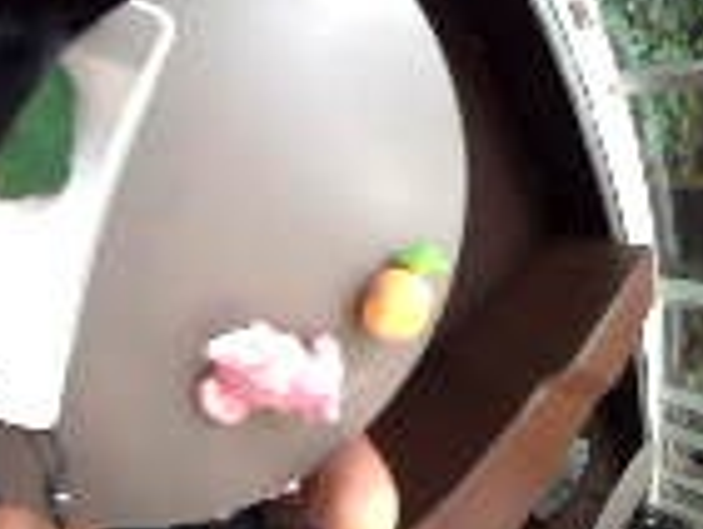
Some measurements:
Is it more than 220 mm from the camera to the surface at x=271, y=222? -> yes
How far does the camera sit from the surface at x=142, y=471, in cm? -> 42.7
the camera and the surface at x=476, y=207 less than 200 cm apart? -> yes
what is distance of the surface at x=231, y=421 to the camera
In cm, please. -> 44.6
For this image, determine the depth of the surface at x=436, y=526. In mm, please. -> 794
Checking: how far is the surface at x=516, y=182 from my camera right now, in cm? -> 134.1
